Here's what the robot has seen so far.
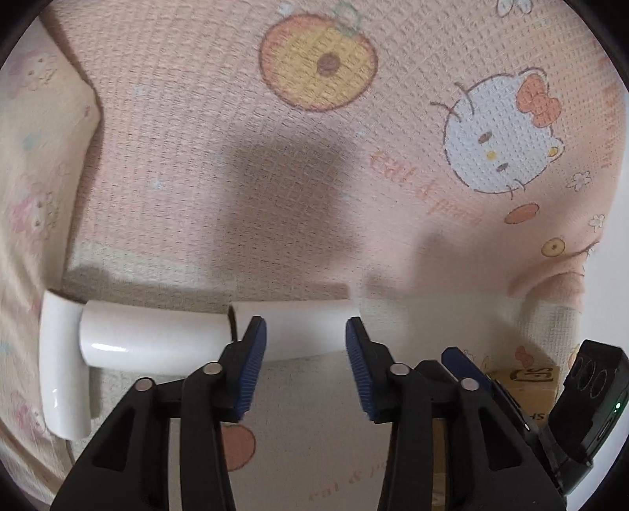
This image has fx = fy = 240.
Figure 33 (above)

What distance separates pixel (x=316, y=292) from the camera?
21.2 cm
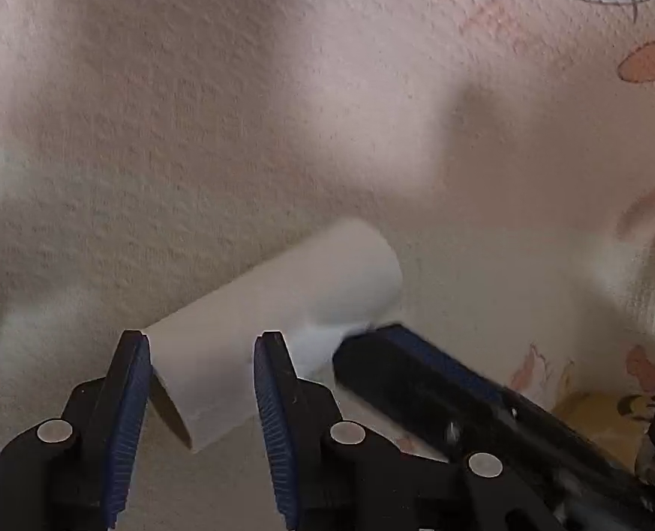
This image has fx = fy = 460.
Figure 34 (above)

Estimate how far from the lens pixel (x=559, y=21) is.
19.8 cm
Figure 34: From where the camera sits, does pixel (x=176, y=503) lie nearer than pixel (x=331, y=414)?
no
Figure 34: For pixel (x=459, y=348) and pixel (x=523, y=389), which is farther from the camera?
pixel (x=523, y=389)
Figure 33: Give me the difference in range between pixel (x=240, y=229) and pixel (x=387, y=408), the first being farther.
10.2 cm
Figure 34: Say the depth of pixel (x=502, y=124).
26.0 cm
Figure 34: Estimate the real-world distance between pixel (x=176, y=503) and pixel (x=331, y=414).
11.7 cm
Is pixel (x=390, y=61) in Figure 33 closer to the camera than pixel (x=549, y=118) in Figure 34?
yes
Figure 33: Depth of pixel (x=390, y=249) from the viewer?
23.8 cm
